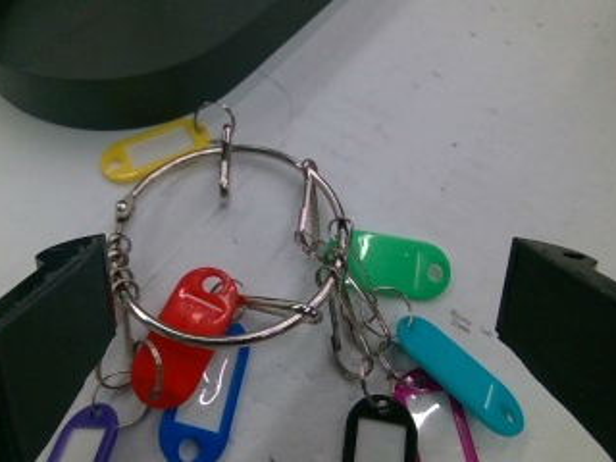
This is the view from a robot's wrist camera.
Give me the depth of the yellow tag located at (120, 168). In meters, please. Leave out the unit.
0.177
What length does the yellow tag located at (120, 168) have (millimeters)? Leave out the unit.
49
